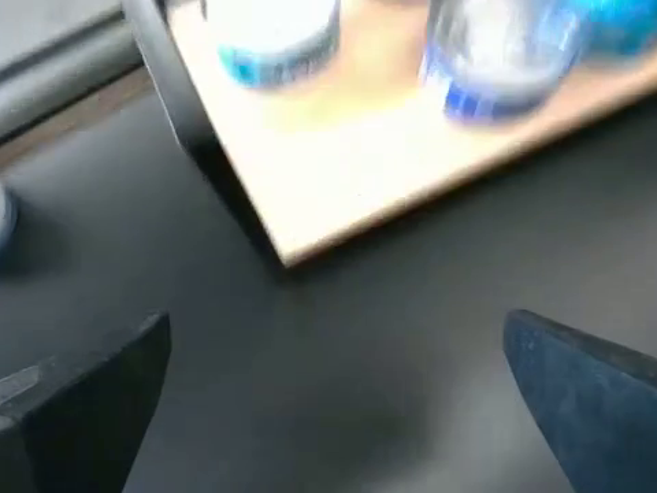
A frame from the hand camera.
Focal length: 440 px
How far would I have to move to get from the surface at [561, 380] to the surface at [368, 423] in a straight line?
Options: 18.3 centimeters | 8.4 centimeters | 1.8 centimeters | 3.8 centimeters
18.3 centimeters
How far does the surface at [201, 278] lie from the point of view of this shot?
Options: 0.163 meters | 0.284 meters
0.284 meters
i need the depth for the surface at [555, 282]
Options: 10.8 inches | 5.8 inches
10.8 inches
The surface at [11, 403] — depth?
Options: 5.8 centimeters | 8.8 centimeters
5.8 centimeters
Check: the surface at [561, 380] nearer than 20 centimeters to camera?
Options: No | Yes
Yes
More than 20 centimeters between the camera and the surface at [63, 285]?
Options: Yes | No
Yes
